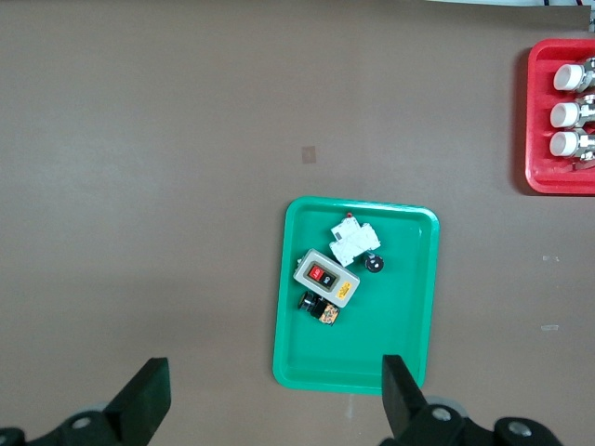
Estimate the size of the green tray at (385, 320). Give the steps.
Physical span ≈ 33.0 cm
Edges: (347, 392), (364, 201)
Span in pixels = √((364 − 347)² + (392 − 201)²) = 192 px
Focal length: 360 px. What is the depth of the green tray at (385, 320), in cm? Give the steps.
Depth = focal length × physical span ÷ span in pixels = 360 × 33.0 ÷ 192 = 61.9 cm
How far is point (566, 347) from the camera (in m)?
0.652
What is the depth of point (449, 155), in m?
0.635
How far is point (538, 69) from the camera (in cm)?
63.0
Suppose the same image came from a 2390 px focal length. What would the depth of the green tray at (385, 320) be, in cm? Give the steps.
Depth = focal length × physical span ÷ span in pixels = 2390 × 33.0 ÷ 192 = 410.8 cm
